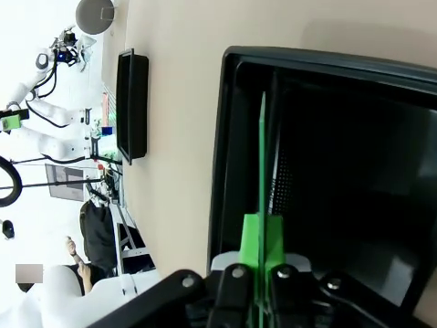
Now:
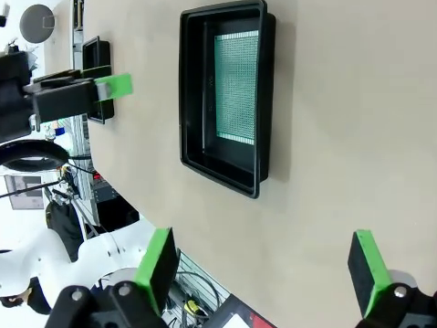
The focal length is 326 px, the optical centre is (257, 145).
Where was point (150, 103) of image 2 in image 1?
[185, 165]
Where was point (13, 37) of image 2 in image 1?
[70, 24]
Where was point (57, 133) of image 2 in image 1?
[103, 133]
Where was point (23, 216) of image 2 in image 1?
[60, 205]
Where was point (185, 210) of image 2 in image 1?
hidden
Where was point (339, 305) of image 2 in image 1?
out of view
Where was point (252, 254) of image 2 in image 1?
out of view
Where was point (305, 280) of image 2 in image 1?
out of view
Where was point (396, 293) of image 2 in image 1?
on the gripper
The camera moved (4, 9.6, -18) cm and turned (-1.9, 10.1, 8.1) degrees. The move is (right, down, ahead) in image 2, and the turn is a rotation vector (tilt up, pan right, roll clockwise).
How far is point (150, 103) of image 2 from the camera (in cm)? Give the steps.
Match in image 1: (185, 165)
Lens distortion: too large to triangulate
Estimated depth ~ 52.0 cm
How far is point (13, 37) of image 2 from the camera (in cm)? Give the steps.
Match in image 1: (70, 24)
Lens distortion: too large to triangulate
Estimated depth ~ 237.4 cm
